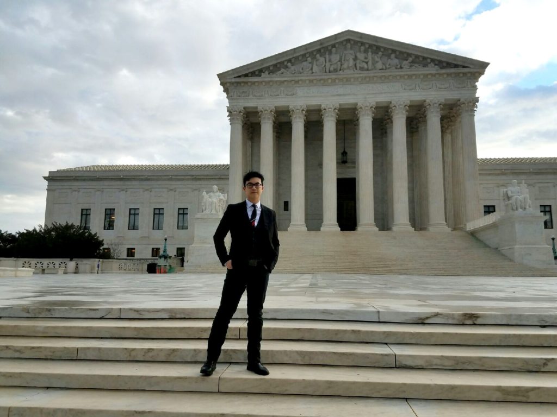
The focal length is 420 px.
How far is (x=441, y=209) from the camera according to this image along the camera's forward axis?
32.7 meters

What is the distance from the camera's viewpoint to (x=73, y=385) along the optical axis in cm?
407

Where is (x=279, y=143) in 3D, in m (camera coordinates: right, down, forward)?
(0.08, -6.35, 40.69)

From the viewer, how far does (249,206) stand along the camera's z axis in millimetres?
4422

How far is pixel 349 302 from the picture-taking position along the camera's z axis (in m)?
6.59

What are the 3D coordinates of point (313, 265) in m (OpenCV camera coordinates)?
(1.90, 3.12, 22.88)

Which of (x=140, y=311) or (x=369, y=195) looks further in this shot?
(x=369, y=195)

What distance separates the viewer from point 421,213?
1432 inches

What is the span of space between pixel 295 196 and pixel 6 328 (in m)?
29.7

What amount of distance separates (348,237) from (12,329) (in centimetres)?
2605

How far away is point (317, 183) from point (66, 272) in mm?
23016

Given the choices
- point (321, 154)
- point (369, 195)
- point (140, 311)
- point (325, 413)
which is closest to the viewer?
point (325, 413)

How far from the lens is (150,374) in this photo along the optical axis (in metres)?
4.06

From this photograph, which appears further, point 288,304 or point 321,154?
point 321,154

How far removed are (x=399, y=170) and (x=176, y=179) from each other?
27.5 meters

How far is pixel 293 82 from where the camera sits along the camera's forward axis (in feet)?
116

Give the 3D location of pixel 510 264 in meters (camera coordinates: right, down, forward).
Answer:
(12.34, 3.00, 22.16)

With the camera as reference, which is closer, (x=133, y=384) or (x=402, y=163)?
(x=133, y=384)

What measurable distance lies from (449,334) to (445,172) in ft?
115

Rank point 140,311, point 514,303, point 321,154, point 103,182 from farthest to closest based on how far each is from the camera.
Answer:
1. point 103,182
2. point 321,154
3. point 514,303
4. point 140,311

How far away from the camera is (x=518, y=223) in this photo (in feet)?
76.2

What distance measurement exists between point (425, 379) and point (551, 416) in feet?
3.32

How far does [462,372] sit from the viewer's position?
164 inches
